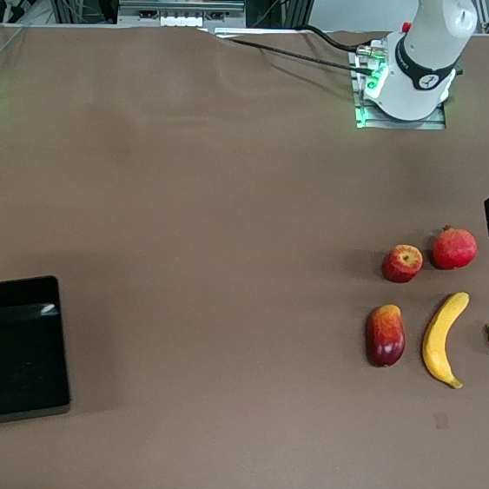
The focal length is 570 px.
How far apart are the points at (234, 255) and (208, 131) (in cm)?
29.6
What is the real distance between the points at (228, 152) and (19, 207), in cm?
46.3
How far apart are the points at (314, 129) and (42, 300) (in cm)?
69.7
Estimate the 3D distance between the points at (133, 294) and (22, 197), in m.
0.325
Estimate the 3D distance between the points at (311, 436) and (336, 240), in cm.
40.6
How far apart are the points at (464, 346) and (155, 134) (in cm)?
76.4
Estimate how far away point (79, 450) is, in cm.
102.8
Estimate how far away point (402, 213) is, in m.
1.181
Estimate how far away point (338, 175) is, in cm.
121.0
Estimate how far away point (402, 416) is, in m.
1.047
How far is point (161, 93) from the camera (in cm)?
126.8
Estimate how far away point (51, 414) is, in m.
1.047
